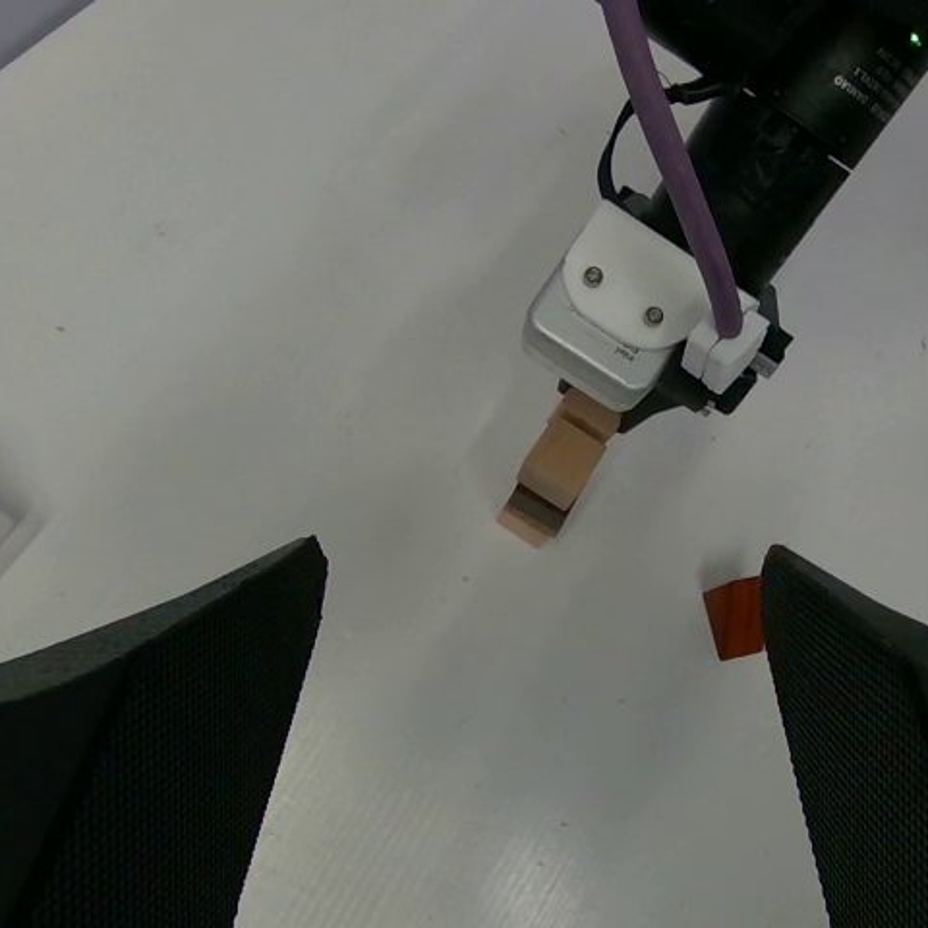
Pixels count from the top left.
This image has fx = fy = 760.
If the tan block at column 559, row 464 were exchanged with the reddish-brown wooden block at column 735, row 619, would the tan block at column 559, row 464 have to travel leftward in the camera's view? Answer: No
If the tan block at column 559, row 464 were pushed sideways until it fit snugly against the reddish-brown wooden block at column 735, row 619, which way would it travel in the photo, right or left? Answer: Right
